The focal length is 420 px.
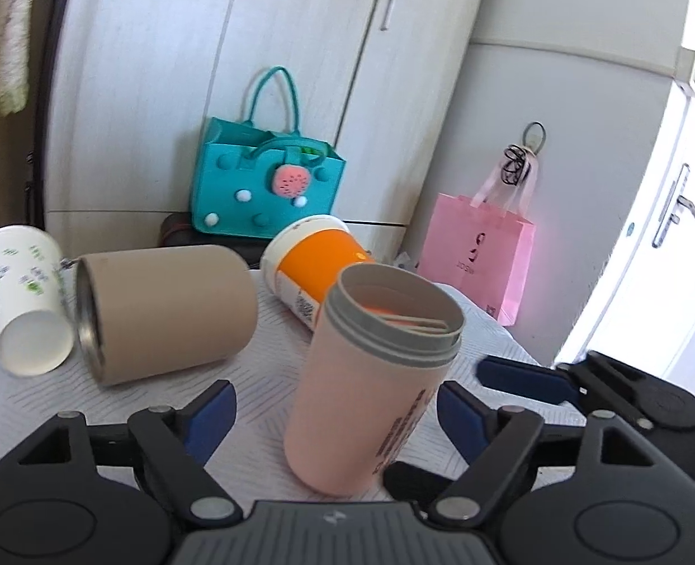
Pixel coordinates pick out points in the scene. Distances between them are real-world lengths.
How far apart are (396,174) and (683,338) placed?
46.83 inches

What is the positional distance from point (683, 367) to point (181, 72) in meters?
1.93

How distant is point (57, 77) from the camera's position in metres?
0.61

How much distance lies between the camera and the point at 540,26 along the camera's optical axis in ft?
2.85

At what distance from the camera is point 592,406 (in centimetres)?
16.7

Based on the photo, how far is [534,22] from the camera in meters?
0.88

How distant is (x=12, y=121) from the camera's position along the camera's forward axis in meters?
0.72

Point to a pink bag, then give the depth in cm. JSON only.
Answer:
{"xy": [487, 264], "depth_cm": 94.7}

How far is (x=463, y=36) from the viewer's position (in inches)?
40.94

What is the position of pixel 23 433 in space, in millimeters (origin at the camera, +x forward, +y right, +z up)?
(157, -168, -78)

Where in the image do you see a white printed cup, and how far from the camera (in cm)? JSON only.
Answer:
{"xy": [23, 300], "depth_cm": 17.4}

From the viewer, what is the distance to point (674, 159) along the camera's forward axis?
0.67 metres

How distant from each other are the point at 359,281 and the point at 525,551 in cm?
13.8

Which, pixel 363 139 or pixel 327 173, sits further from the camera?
pixel 363 139

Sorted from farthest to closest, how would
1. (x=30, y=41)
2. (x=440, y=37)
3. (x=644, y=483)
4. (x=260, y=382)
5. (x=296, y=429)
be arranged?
1. (x=440, y=37)
2. (x=30, y=41)
3. (x=260, y=382)
4. (x=296, y=429)
5. (x=644, y=483)

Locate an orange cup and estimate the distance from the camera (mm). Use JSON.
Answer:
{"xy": [313, 272], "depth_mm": 300}

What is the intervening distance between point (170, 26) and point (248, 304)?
755mm

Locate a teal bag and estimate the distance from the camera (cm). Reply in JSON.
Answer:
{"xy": [266, 180], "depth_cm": 77.6}

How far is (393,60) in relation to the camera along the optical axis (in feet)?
3.22

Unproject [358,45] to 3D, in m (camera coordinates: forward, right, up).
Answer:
(0.913, 0.032, 0.585)

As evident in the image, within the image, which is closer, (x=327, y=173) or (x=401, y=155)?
(x=327, y=173)

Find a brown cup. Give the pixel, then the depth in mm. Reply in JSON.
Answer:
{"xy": [165, 311], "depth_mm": 202}
